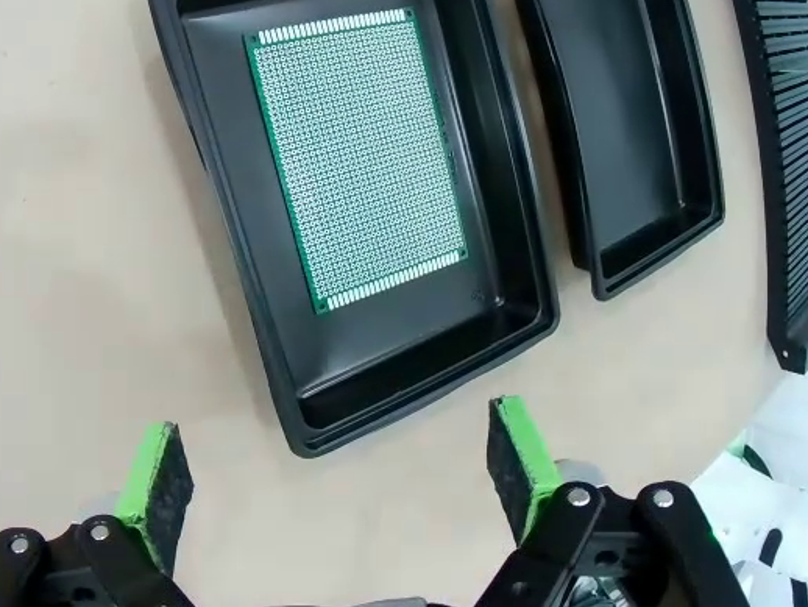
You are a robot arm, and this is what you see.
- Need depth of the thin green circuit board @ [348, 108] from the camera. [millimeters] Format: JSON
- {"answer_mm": 227}
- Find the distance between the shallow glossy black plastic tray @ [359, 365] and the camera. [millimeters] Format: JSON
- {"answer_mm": 241}
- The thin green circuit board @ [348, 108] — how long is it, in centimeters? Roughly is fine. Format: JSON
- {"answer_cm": 12}
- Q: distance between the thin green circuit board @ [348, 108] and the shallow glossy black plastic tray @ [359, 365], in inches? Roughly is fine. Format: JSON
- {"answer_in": 4}
